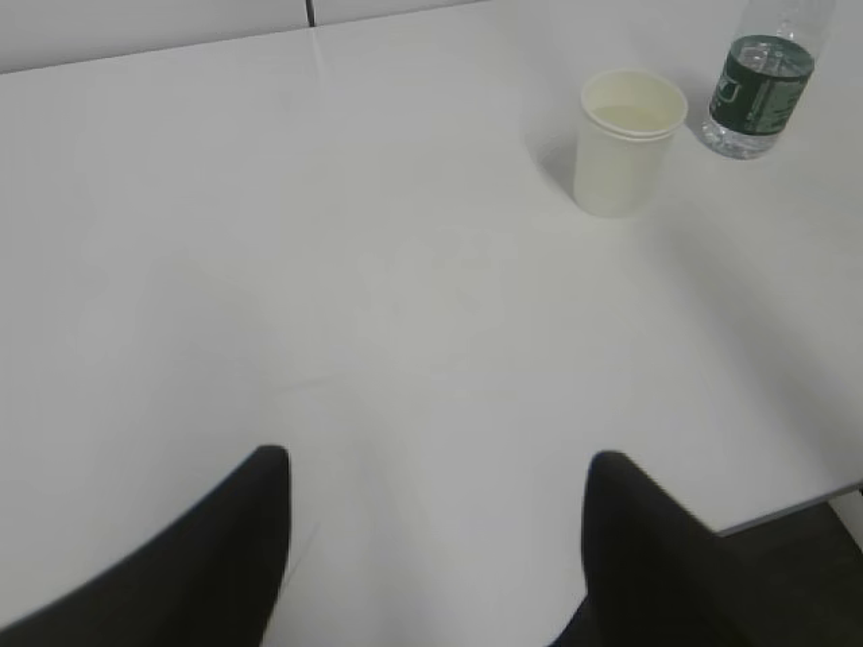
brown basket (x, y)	not in the image
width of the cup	2.4 inches
